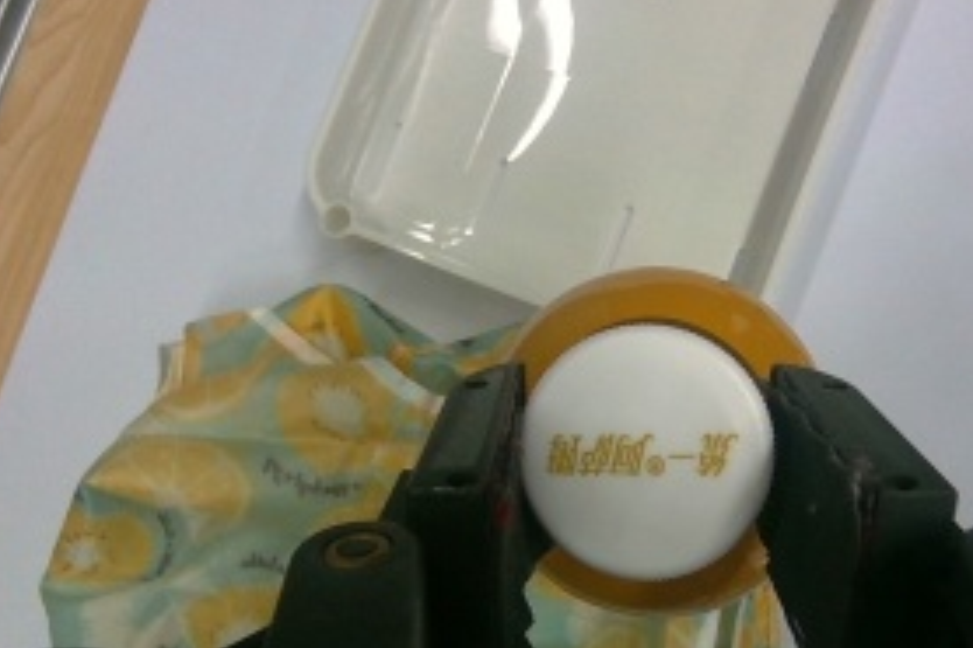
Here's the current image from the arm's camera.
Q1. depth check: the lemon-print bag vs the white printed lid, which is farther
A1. lemon-print bag

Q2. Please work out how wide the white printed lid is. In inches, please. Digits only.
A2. 1.2

